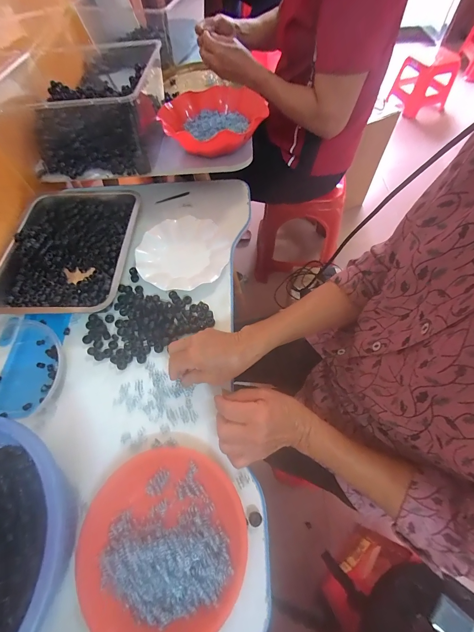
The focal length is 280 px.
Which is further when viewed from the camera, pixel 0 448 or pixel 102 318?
pixel 102 318

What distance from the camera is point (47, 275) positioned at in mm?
541

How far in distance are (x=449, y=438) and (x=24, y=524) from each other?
0.463 meters

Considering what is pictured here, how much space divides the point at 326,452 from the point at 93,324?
1.400 feet

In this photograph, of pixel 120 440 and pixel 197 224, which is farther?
pixel 197 224

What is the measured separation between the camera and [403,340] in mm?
315

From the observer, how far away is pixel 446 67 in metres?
1.855

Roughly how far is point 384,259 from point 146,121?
1.871ft

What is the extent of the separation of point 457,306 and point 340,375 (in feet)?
0.725

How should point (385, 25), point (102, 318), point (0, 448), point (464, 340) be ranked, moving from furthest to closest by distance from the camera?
point (385, 25) > point (102, 318) > point (0, 448) > point (464, 340)

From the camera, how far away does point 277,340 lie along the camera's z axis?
1.316 ft

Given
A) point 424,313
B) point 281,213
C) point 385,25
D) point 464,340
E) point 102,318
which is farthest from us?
point 281,213

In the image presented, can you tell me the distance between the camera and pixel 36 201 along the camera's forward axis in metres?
0.600

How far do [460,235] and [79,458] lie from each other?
1.727 ft

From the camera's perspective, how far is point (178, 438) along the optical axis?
40.2 centimetres

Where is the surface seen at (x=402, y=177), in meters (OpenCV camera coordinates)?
(1.288, -1.078, 2.167)

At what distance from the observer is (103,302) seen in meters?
0.466

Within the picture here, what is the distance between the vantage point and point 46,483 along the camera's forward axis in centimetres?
30.6

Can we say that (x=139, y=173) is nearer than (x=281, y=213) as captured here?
Yes

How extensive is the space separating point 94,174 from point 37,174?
0.123 meters

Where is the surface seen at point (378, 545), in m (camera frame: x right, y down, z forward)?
(0.339, 0.551, 0.668)

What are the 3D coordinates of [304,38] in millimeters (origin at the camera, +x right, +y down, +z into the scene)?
(161, -657, 659)

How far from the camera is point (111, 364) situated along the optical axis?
0.461 m
